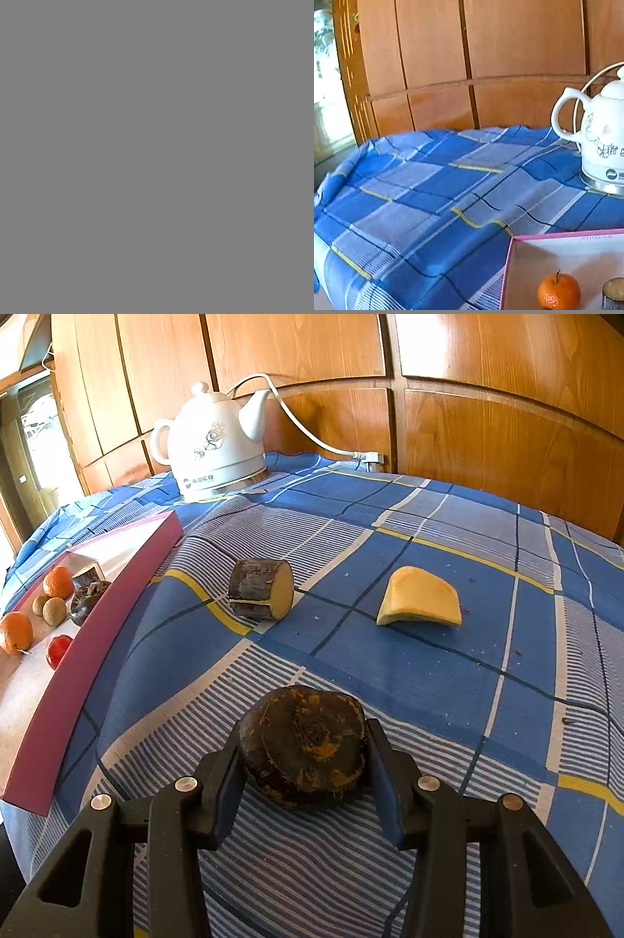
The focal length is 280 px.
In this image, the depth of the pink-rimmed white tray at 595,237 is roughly 11 in.
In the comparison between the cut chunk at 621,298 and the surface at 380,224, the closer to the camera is the cut chunk at 621,298.
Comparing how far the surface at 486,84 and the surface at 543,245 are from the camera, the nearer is the surface at 543,245.
